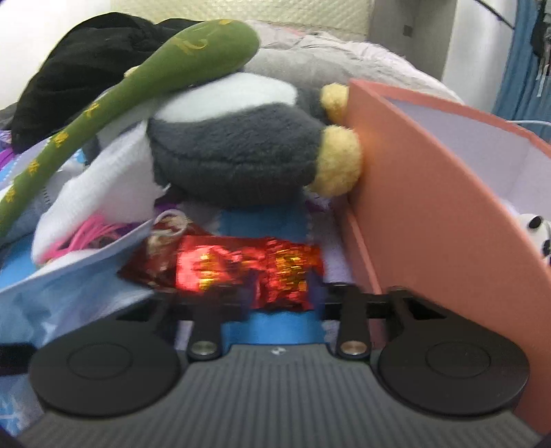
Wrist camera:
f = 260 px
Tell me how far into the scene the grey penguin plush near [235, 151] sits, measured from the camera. 0.161 m
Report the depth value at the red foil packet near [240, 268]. 0.165 m
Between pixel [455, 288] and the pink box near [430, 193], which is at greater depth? the pink box near [430, 193]
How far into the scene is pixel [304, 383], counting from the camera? 0.044 m
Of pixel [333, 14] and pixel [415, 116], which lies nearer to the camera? pixel [415, 116]
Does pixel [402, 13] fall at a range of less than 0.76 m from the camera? no
